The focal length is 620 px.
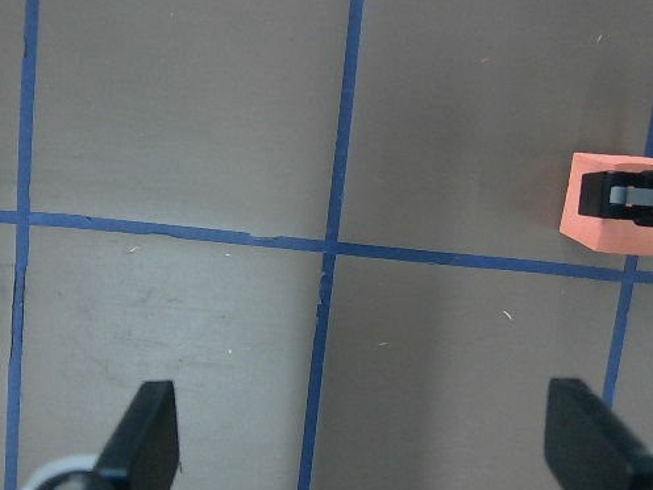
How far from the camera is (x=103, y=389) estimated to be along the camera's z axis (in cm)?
49.7

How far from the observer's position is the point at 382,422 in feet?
1.664

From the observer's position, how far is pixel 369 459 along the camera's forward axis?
511 millimetres

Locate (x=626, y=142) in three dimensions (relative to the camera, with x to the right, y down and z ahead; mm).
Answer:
(233, -80, 484)

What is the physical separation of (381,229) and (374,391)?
133 millimetres

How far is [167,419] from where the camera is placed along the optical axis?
135 mm

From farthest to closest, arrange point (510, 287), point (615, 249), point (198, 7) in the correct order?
1. point (510, 287)
2. point (198, 7)
3. point (615, 249)

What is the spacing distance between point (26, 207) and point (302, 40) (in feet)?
0.817

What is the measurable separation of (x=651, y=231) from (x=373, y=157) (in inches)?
8.00

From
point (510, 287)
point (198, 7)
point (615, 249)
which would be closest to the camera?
point (615, 249)

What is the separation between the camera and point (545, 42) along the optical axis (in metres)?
0.472

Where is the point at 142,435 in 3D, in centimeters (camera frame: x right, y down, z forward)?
(-3.5, 3.7, 11.8)

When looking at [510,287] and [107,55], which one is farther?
[510,287]

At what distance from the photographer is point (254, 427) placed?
505mm

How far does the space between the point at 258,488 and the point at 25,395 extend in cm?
20.4

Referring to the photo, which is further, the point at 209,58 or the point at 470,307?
the point at 470,307

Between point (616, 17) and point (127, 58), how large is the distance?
37.3 cm

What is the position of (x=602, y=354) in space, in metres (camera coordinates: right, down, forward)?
(0.224, 0.090, 0.505)

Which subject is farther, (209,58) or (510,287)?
(510,287)

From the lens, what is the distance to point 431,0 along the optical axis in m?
0.466

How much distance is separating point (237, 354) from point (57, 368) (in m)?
0.146

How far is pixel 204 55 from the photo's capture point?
466mm

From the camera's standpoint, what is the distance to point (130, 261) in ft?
1.588
